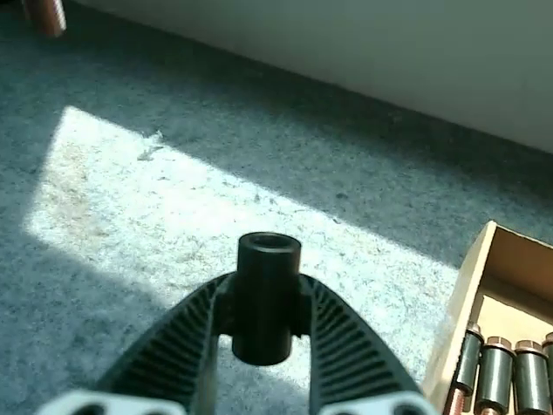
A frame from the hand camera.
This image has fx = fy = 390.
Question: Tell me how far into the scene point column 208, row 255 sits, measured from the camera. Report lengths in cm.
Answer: 30.3 cm

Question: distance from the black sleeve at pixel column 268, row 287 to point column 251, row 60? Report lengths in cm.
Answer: 47.2 cm

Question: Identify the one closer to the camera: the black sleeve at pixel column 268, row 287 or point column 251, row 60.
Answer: the black sleeve at pixel column 268, row 287

